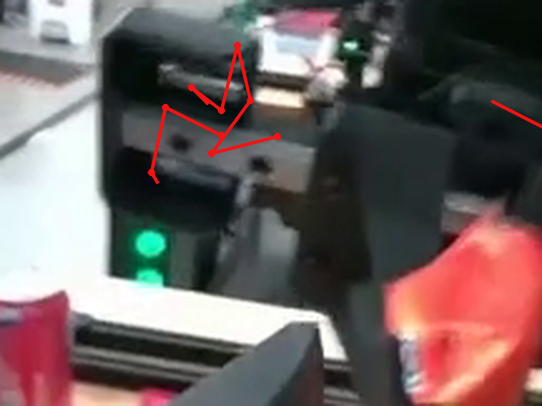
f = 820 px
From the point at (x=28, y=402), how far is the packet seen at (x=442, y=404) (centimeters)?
55.9 cm
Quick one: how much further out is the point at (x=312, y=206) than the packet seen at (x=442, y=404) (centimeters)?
6.8 cm
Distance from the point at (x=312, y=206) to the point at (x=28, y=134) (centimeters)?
402.1 cm
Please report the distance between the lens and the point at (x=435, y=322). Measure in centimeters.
13.0 cm
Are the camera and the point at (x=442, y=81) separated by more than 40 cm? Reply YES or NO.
NO
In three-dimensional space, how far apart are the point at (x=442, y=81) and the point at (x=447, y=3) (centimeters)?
1.9 cm
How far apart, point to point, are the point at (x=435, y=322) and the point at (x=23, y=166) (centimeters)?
367.0 cm
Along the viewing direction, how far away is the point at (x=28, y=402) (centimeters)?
63.2 cm
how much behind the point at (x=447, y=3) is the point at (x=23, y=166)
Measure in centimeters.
345.7 cm
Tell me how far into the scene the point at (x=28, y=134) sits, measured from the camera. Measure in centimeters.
404.2 cm
